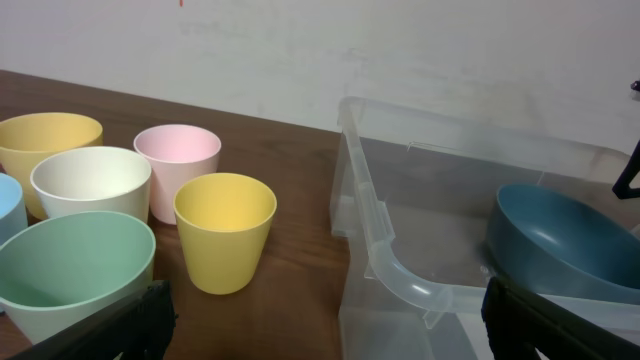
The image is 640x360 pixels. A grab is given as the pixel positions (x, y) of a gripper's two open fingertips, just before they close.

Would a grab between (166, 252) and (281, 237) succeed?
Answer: Yes

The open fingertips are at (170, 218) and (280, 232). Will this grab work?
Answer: Yes

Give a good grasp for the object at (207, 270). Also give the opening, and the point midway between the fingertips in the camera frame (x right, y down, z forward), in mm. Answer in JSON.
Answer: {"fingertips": [[166, 224], [279, 225]], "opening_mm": 90, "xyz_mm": [-80, 37, 268]}

